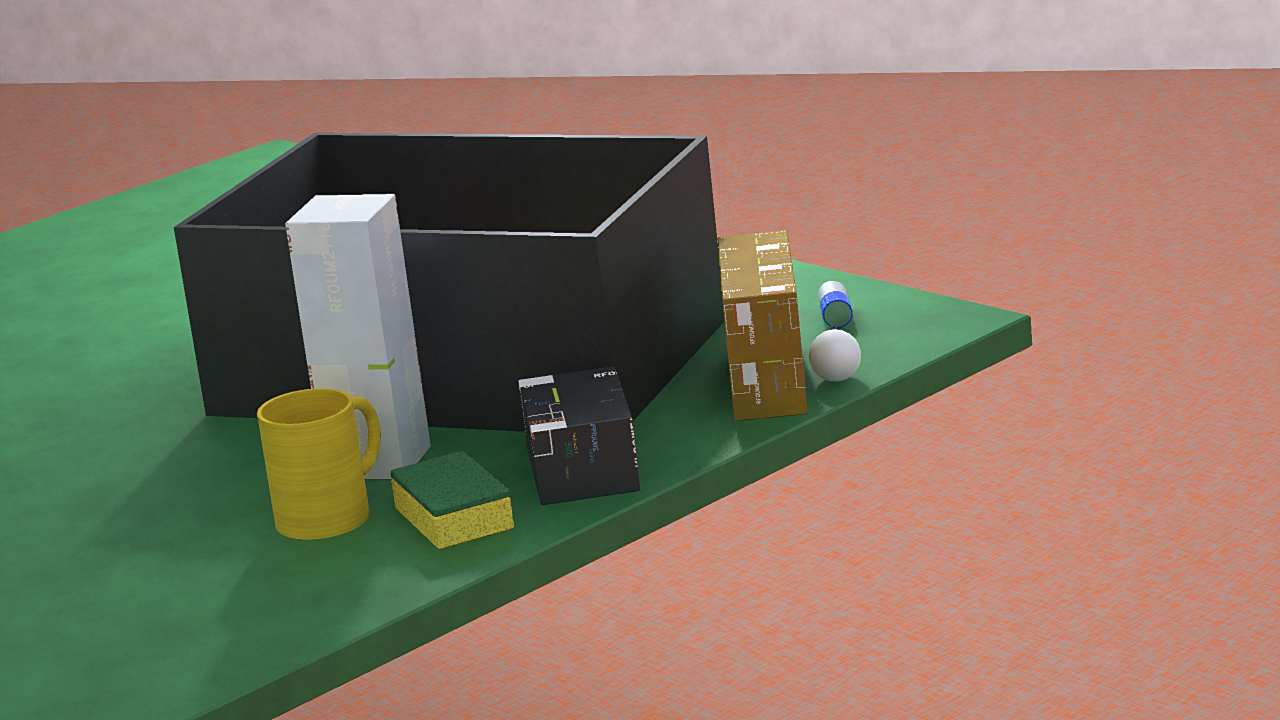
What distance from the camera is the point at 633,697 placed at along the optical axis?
3.449 meters

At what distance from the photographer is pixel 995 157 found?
207.05 inches

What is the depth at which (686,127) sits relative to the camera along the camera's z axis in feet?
18.513

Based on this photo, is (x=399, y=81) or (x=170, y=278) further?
(x=399, y=81)

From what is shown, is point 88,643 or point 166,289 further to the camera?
point 166,289

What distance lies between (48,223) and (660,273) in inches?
35.57

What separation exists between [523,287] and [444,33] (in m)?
3.889

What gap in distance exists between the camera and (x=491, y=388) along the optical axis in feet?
7.734

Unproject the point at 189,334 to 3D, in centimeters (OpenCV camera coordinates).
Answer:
(-41.4, -2.3, 266.8)

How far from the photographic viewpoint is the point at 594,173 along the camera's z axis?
8.327 ft

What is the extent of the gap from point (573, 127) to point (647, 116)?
149 millimetres

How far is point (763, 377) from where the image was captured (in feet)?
7.615

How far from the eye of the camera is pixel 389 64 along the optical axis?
20.354 ft

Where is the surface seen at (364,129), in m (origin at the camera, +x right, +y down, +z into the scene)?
(-0.557, -0.466, 5.869)

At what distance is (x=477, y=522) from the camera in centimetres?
216.5

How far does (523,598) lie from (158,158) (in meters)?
2.357

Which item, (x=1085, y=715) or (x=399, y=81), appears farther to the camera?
(x=399, y=81)
